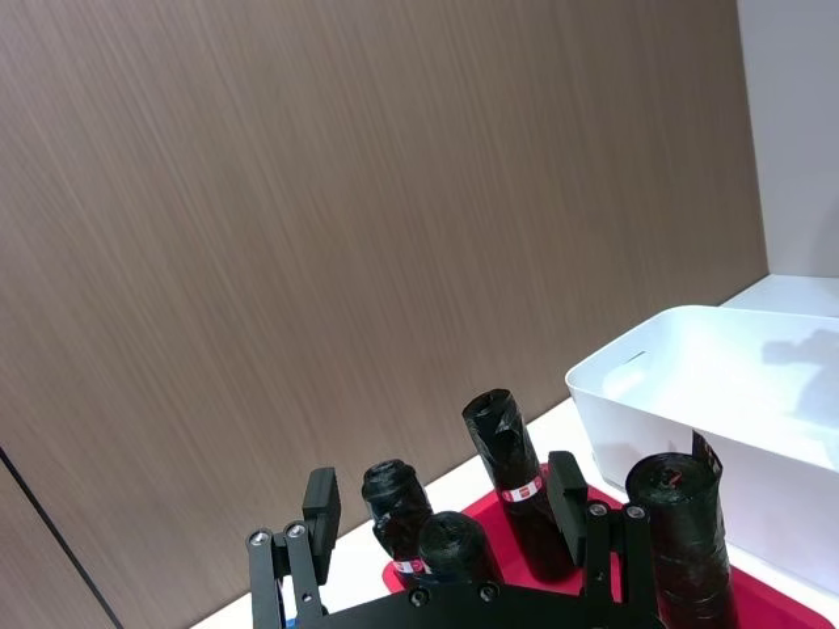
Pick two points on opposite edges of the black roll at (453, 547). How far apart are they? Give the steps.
True size ≈ 3.8 cm
Opposite edges: (420, 547), (489, 547)
Size in pixels = 489 − 420 = 69 px
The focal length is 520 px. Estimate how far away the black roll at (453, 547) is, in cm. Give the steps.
Depth = focal length × true size / size in pixels = 520 × 3.8 / 69 = 28.6 cm
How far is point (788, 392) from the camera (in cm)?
50.7
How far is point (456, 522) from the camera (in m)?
0.288
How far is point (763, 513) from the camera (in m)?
0.364
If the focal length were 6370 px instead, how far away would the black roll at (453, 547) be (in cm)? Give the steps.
Depth = focal length × true size / size in pixels = 6370 × 3.8 / 69 = 350.8 cm
